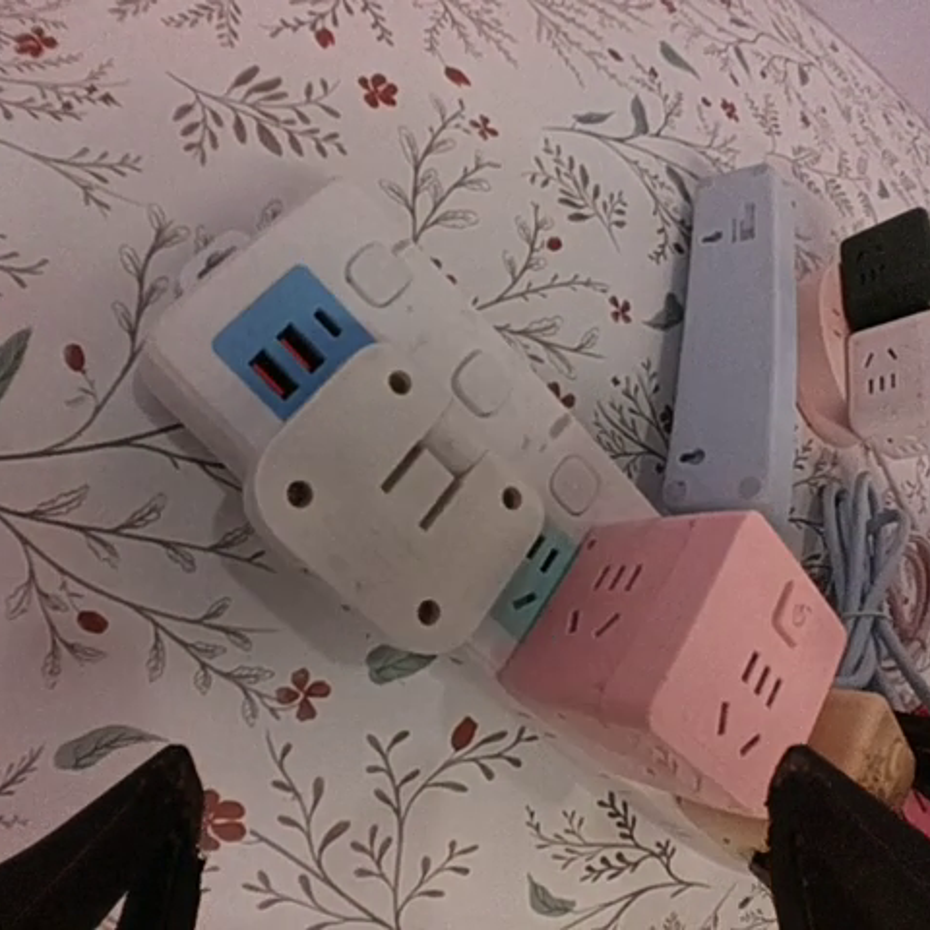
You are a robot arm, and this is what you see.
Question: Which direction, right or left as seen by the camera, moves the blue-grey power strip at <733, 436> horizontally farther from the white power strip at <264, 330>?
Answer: right

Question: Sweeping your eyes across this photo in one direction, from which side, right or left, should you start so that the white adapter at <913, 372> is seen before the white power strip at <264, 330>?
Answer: right

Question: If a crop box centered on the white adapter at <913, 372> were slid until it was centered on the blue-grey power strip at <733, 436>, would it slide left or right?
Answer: left

